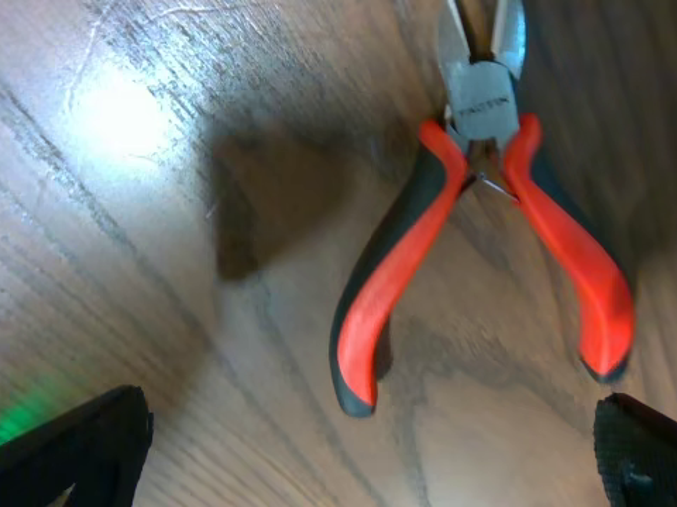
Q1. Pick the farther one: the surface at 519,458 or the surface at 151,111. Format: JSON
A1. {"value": "surface at 519,458"}

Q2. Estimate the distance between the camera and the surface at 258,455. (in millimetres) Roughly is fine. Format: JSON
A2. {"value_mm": 154}

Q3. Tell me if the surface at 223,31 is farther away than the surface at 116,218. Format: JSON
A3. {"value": false}

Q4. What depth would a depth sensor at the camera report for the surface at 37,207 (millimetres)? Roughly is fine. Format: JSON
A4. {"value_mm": 112}

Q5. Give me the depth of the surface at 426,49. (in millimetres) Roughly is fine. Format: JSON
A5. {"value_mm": 93}

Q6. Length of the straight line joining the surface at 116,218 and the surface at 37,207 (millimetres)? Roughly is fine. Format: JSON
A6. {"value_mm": 18}

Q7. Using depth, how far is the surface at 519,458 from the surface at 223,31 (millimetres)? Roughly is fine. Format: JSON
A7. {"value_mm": 157}

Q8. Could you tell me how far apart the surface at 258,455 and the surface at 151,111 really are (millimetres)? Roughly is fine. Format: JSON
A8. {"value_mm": 112}

